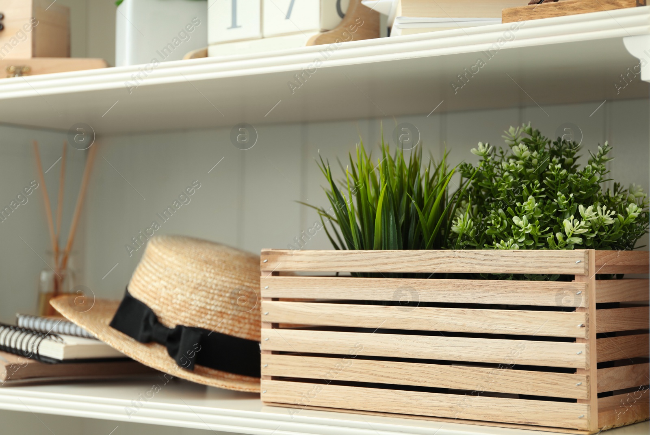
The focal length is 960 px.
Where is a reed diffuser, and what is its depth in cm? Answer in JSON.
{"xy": [60, 256], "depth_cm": 136.8}
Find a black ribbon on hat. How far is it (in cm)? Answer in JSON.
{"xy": [188, 340], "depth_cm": 105.9}
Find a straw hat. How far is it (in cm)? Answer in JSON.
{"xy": [183, 302], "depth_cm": 109.0}
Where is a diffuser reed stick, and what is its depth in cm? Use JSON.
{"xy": [79, 206], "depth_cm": 140.7}
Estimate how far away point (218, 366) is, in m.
1.082
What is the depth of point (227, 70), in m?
0.997
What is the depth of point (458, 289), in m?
0.916
